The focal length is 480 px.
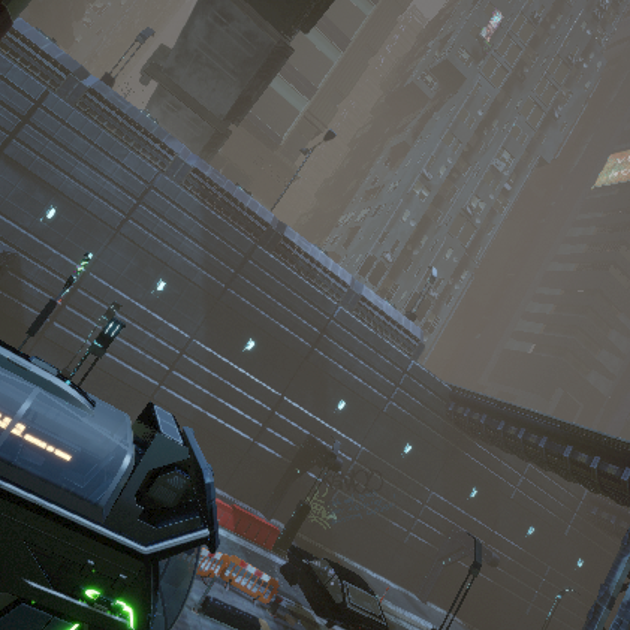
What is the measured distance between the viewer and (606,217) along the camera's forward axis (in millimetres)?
62266

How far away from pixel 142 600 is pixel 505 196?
5253 centimetres

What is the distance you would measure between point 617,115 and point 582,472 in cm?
6629

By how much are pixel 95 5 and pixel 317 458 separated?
77.0 metres

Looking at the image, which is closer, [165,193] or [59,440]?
[59,440]

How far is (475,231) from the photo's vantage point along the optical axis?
4855 cm

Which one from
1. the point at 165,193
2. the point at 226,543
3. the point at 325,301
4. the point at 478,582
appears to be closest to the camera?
the point at 226,543

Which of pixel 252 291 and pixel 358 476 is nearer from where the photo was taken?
pixel 252 291

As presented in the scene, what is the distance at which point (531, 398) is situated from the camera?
55.1 metres

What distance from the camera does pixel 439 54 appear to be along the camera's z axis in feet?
165

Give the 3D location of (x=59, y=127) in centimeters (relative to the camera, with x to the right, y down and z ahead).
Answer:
(-1193, -871, 2114)

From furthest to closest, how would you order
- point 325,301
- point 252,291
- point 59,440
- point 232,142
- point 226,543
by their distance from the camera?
1. point 232,142
2. point 325,301
3. point 252,291
4. point 226,543
5. point 59,440

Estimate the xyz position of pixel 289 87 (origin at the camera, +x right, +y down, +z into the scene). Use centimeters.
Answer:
(-244, -2084, 4271)

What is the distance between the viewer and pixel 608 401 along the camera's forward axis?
193 ft

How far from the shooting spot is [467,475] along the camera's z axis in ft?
106

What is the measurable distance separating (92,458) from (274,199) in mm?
39122

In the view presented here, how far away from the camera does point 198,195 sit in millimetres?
24338

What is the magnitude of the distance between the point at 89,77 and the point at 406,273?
32872 millimetres

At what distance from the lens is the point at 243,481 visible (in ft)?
86.3

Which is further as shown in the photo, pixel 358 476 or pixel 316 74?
pixel 316 74

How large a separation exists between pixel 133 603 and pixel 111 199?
63.6 feet

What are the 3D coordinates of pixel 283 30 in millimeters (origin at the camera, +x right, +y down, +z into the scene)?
(-1540, -13458, 21942)

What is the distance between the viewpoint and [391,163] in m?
56.1
